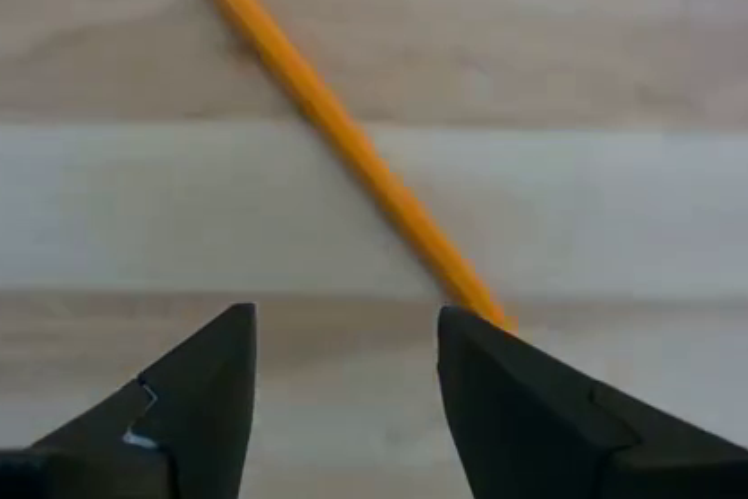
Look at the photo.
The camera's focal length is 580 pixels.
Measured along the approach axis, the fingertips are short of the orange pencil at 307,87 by 5.4 centimeters.
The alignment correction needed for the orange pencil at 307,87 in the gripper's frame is 0.7 centimeters left and 3.9 centimeters up.
